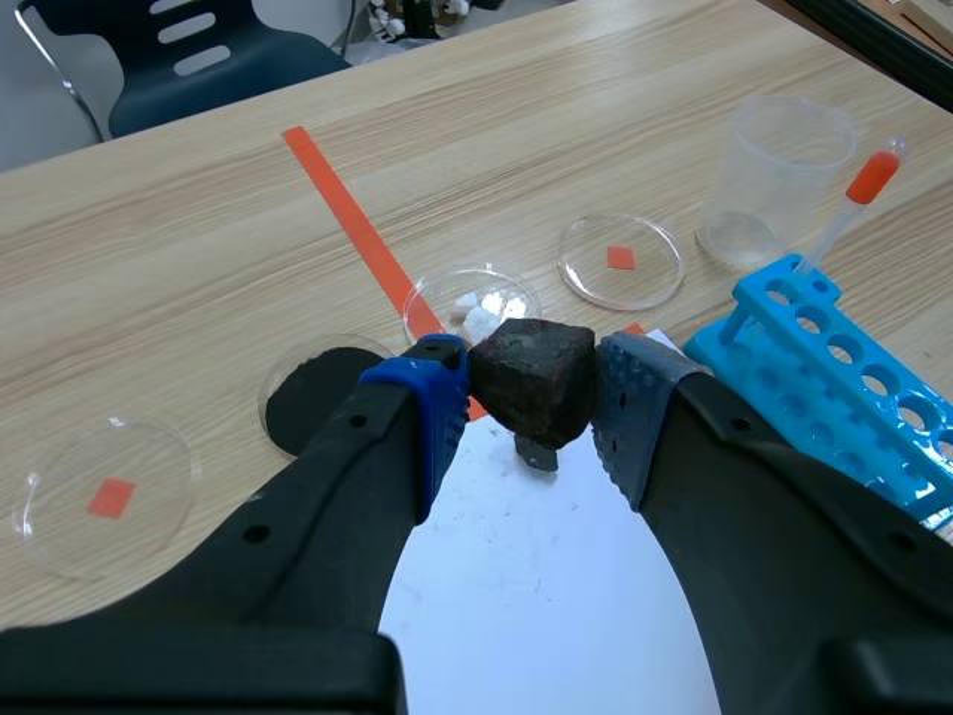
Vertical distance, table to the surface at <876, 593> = 24.1 cm
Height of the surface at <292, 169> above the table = 0.0 cm
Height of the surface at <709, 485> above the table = 21.5 cm
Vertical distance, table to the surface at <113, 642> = 25.5 cm
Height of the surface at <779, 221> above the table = 4.7 cm
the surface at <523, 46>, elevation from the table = 0.0 cm
